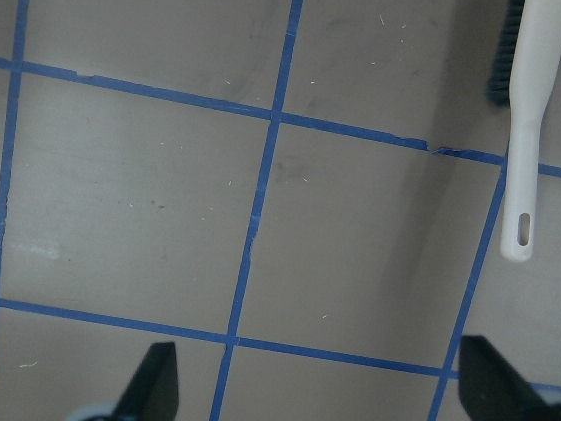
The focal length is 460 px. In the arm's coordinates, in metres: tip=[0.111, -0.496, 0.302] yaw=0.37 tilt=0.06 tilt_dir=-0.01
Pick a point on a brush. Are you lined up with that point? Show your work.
Brush: at (533, 91)
Spot straight below the gripper: (278, 202)
Error right in the picture ≈ 0.219 m
Error up in the picture ≈ 0.101 m
Picture right, in the arm's axes = (cos(yaw), sin(yaw)) = (cos(0.37), sin(0.37)) = (0.932, 0.362)
Picture up, in the arm's axes = (-sin(yaw), cos(yaw)) = (-0.362, 0.932)
Move = error right × picture right + error up × picture up = 0.219 × (0.932, 0.362) + 0.101 × (-0.362, 0.932) = (0.168, 0.173) m
New position = tip + move = (0.111, -0.496) + (0.168, 0.173) = (0.279, -0.323) m
Distance to move = √(0.168² + 0.173²) = 0.241 m
Lined up (within 0.02 m)? 0.241 ≥ 0.02, so no
